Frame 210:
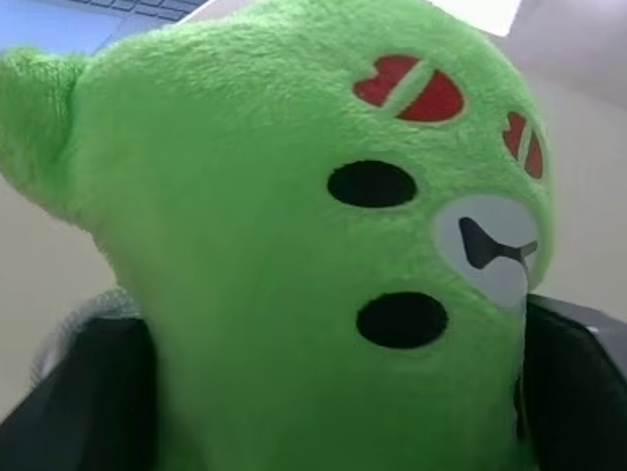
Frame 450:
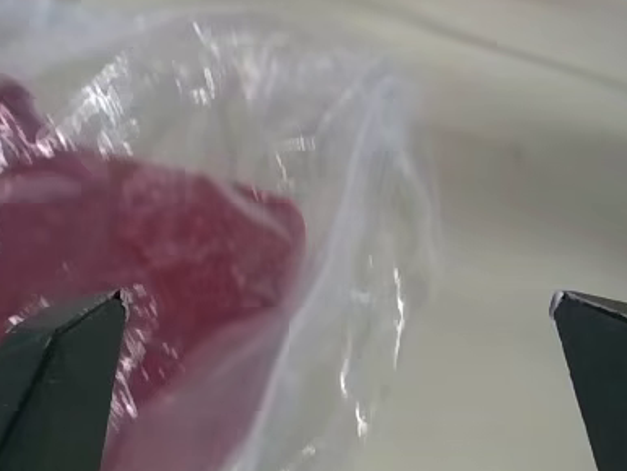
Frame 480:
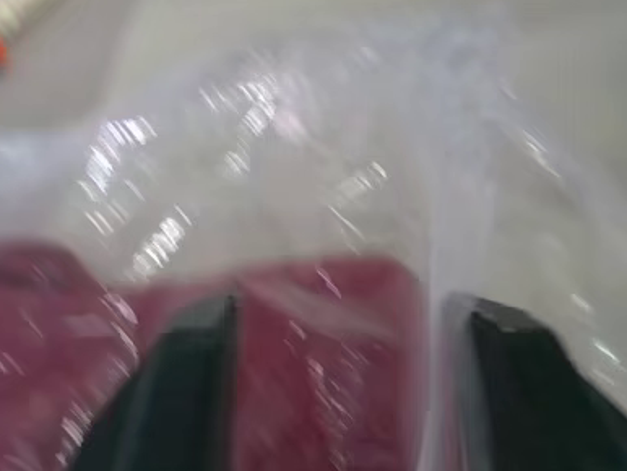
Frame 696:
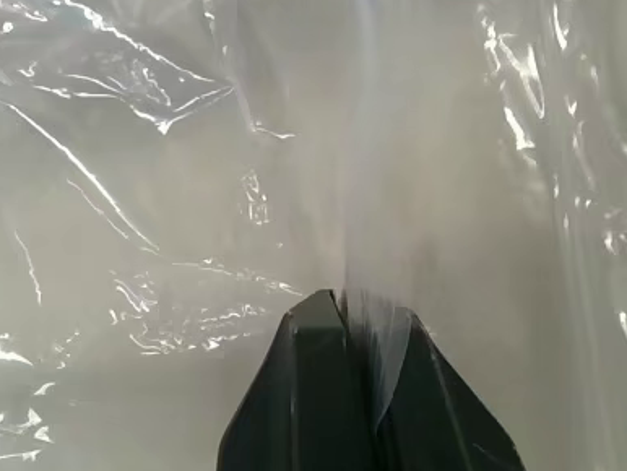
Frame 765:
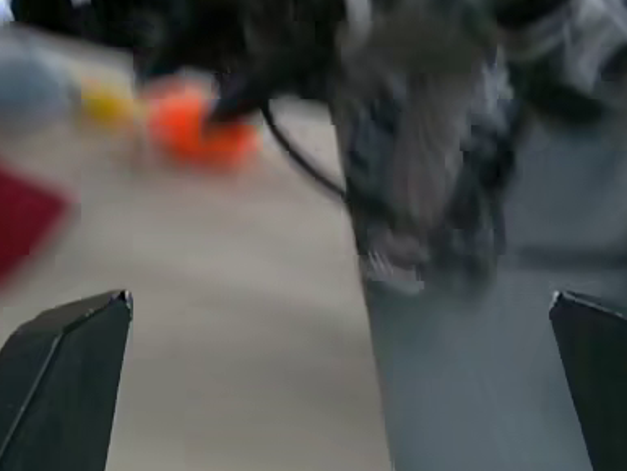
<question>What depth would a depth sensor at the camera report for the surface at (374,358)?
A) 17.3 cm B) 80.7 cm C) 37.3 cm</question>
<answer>C) 37.3 cm</answer>
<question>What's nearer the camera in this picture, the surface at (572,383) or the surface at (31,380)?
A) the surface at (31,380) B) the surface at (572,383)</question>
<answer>A) the surface at (31,380)</answer>
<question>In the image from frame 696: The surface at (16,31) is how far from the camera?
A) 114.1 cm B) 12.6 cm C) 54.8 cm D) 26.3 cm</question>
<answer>B) 12.6 cm</answer>
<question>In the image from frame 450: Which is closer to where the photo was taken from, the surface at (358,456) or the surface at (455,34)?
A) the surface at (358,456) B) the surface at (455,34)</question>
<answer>A) the surface at (358,456)</answer>
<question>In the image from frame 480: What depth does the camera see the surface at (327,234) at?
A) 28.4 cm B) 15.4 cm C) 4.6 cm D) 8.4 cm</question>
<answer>B) 15.4 cm</answer>
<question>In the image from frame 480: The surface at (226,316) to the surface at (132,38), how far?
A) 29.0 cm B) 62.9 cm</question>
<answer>A) 29.0 cm</answer>
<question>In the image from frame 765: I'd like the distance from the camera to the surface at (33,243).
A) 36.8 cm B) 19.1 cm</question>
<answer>A) 36.8 cm</answer>
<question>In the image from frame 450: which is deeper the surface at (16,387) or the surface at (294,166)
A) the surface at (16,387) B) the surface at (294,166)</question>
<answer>B) the surface at (294,166)</answer>
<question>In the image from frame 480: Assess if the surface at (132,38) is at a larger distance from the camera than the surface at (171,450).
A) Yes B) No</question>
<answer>A) Yes</answer>
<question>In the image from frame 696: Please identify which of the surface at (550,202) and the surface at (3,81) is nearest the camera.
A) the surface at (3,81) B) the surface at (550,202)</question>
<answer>B) the surface at (550,202)</answer>
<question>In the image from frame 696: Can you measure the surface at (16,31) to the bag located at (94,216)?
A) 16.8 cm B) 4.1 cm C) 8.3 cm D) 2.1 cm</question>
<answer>B) 4.1 cm</answer>
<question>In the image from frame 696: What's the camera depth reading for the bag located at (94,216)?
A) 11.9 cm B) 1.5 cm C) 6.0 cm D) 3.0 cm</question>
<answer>A) 11.9 cm</answer>
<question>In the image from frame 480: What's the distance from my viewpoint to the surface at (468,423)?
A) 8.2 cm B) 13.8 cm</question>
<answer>A) 8.2 cm</answer>
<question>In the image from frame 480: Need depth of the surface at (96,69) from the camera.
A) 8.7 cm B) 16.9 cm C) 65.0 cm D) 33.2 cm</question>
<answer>D) 33.2 cm</answer>
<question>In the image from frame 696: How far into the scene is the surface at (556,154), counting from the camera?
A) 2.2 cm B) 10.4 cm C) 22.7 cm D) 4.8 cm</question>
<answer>B) 10.4 cm</answer>
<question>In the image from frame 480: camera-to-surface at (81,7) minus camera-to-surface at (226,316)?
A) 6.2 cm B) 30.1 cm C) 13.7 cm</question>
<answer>B) 30.1 cm</answer>
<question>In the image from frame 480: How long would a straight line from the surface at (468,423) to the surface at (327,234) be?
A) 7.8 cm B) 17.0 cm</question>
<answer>A) 7.8 cm</answer>
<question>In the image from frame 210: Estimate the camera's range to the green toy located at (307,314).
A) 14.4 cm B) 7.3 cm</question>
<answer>B) 7.3 cm</answer>
